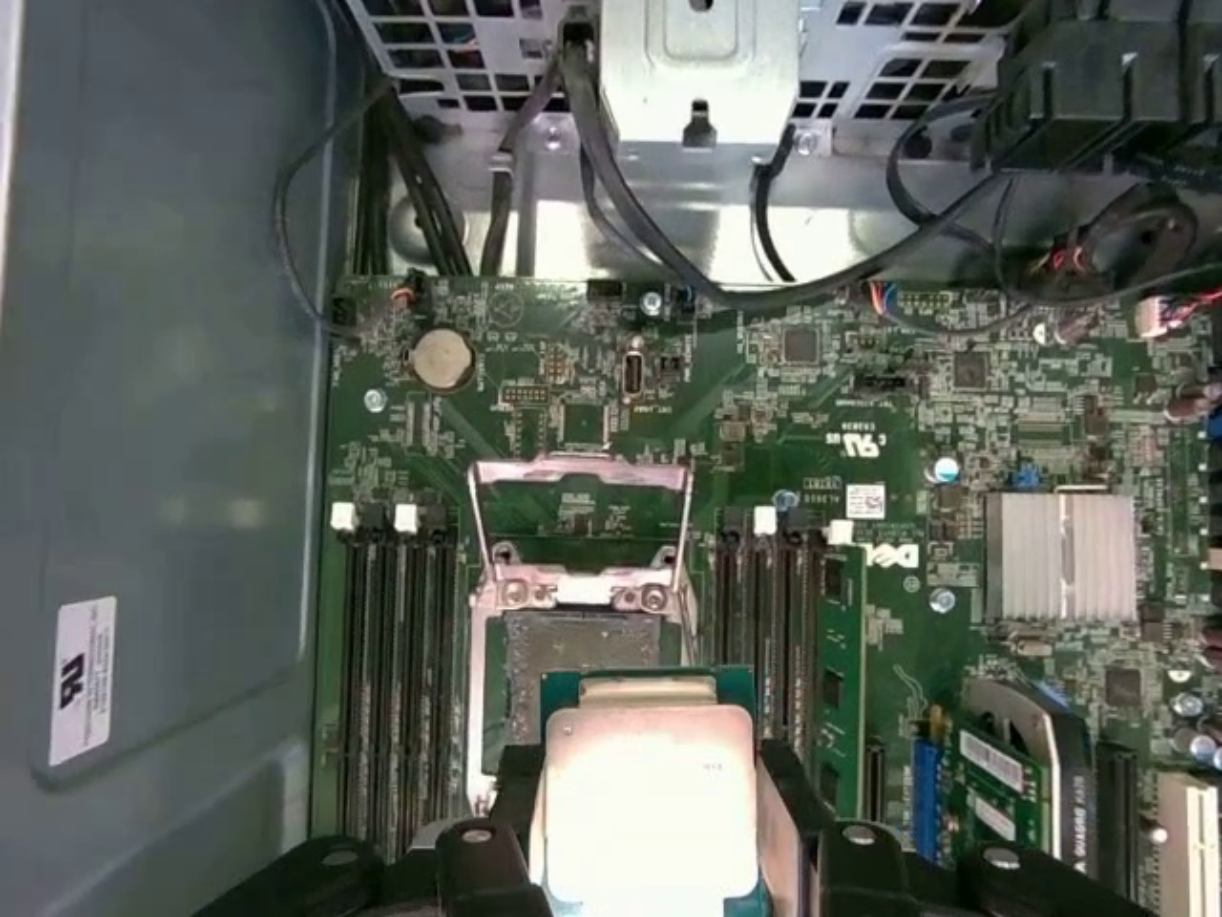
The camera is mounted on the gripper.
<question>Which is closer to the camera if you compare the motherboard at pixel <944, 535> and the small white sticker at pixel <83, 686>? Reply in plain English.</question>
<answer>Comparing how far the motherboard at pixel <944, 535> and the small white sticker at pixel <83, 686> are from the camera, the nearer is the small white sticker.</answer>
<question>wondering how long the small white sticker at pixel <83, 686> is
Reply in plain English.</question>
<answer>Measured end to end, the small white sticker at pixel <83, 686> is approximately 29 mm.</answer>
